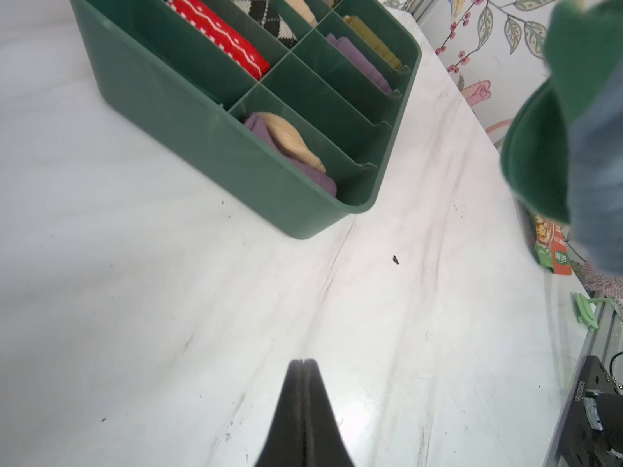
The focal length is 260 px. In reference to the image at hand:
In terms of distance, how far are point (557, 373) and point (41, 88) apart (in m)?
0.647

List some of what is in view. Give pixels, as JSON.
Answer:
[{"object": "roll", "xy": [621, 162]}]

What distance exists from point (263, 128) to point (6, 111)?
6.93 inches

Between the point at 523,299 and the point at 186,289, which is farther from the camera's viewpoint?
the point at 523,299

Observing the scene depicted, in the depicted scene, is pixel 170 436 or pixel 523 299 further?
pixel 523 299

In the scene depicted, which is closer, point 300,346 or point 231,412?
point 231,412

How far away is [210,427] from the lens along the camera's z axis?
0.170 m

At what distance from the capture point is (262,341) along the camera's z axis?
20.3 centimetres

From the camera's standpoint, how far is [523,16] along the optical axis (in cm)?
53.7

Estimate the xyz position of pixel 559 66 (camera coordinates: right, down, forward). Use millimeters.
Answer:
(91, -57, 97)

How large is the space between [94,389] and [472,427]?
0.330m

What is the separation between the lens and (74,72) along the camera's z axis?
0.203m

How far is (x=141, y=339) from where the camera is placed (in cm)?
16.8

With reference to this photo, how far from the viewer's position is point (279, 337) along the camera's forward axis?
21.1cm

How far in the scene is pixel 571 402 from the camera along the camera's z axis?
0.371 m

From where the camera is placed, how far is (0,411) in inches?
5.14

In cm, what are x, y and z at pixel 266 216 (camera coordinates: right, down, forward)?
(-4.1, -1.5, 23.4)

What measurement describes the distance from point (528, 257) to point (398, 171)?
0.295 meters
